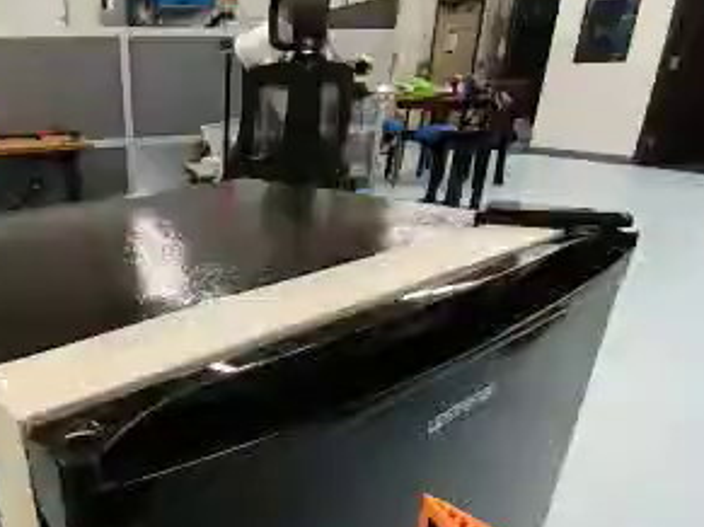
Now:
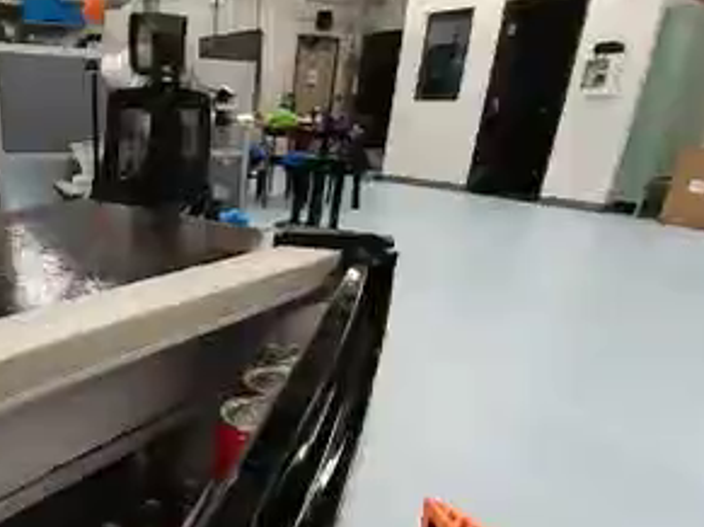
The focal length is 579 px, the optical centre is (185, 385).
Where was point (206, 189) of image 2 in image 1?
[343, 168]
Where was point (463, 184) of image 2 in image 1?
[630, 157]
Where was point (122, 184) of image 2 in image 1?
[259, 165]
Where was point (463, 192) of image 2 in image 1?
[630, 165]
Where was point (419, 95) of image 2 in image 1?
[580, 57]
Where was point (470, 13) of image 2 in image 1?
out of view
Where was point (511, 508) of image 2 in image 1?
out of view
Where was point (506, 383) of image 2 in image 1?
[686, 384]
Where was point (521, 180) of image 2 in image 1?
out of view
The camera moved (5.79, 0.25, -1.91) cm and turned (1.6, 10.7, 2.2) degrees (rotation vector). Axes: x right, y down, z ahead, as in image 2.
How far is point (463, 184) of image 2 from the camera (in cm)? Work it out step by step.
In image 1: (630, 157)
Lens distortion: small
Corrected for the turn = (630, 157) rotated by (-1.6, -10.7, -2.2) degrees = (467, 186)
Parallax in x = 467 - 463 = 4 px, too small to triangulate
Depth by eye ≈ 672.3 cm
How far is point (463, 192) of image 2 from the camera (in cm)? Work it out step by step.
In image 1: (630, 165)
Lens distortion: small
Corrected for the turn = (630, 165) rotated by (-1.6, -10.7, -2.2) degrees = (468, 193)
Parallax in x = 468 - 463 = 5 px, too small to triangulate
Depth by eye ≈ 681.5 cm
